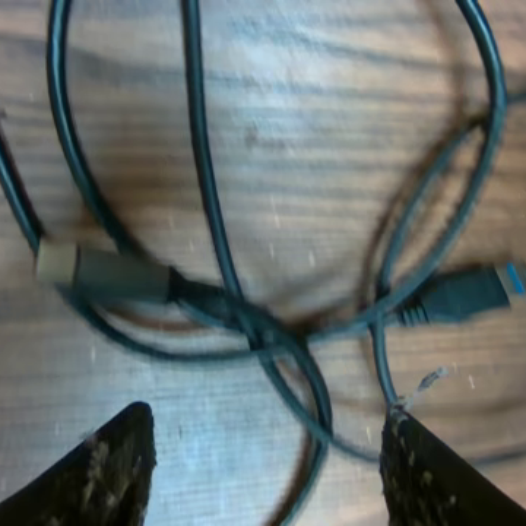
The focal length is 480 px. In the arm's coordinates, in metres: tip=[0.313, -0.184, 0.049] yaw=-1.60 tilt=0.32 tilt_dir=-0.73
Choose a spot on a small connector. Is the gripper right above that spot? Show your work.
Small connector: at (466, 292)
Going straight down, the gripper lands at: (233, 334)
Gap right in the image: about 0.075 m
Gap up in the image: about 0.012 m
Image right, in the arm's axes = (cos(yaw), sin(yaw)) = (cos(-1.60), sin(-1.60)) = (-0.029, -1.000)
Image up, in the arm's axes = (-sin(yaw), cos(yaw)) = (1.000, -0.029)
Move = gap right * image right + gap up * image up = 0.075 * (-0.029, -1.000) + 0.012 * (1.000, -0.029) = (0.010, -0.075) m
Goal = tip + move = (0.313, -0.184) + (0.010, -0.075) = (0.323, -0.259) m
Distance to move = sqrt(0.010^2 + (-0.075)^2) = 0.076 m
Lined up (within 0.02 m)? 0.076 >= 0.02, so no
